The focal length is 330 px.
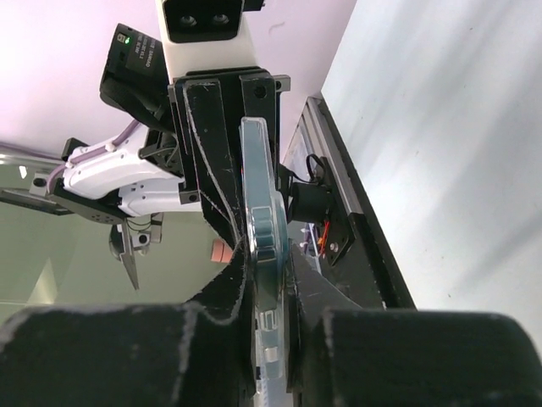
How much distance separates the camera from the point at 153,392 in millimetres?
30

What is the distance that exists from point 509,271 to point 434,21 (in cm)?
28.2

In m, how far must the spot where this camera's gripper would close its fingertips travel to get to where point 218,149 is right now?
0.080

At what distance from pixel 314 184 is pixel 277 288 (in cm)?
43.4

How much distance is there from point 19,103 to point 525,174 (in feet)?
2.839

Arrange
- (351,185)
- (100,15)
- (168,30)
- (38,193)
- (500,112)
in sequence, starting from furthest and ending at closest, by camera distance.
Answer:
1. (38,193)
2. (100,15)
3. (351,185)
4. (500,112)
5. (168,30)

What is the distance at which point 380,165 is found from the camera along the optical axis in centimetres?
42.8

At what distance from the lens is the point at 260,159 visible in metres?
0.137

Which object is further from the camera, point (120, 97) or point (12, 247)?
point (12, 247)

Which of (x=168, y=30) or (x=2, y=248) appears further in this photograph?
(x=2, y=248)

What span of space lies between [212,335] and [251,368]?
4.2 cm

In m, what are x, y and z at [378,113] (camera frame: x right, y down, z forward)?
(0.142, -0.126, 0.449)

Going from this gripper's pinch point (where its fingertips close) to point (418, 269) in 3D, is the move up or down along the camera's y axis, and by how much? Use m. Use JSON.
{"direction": "down", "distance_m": 0.047}

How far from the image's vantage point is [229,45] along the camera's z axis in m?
0.206

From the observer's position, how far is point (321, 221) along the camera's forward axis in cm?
53.3

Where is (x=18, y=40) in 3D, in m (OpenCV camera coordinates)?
(-0.470, -0.303, 0.601)

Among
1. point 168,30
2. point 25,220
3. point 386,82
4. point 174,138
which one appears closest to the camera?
point 168,30

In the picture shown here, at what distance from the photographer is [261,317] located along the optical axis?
0.452 feet

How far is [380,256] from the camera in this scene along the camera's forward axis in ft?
1.337

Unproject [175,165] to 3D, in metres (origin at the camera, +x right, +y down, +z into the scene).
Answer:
(-0.109, -0.044, 0.364)

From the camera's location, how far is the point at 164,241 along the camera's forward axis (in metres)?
1.010

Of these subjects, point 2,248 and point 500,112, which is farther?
point 2,248

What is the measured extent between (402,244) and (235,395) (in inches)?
12.79

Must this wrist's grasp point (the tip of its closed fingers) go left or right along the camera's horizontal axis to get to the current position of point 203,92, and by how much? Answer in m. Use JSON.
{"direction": "left", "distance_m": 0.041}

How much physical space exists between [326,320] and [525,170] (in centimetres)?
26.8

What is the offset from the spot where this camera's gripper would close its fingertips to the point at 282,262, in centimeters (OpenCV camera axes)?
(0.4, 0.5, -2.4)

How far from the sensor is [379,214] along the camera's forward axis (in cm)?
41.2
